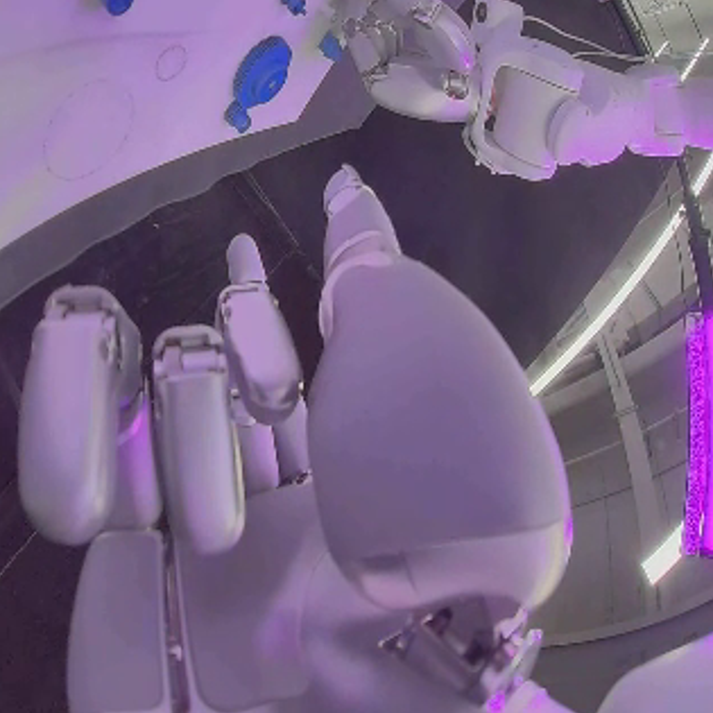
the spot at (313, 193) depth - 94.2 centimeters
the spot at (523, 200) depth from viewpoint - 95.2 centimeters
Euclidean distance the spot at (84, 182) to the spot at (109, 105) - 5.3 centimeters
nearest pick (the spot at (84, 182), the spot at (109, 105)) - the spot at (109, 105)
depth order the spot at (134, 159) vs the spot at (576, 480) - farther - the spot at (576, 480)
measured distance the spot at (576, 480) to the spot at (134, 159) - 290.4 centimeters
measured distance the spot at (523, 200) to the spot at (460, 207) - 25.2 centimeters
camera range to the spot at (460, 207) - 96.6 centimeters
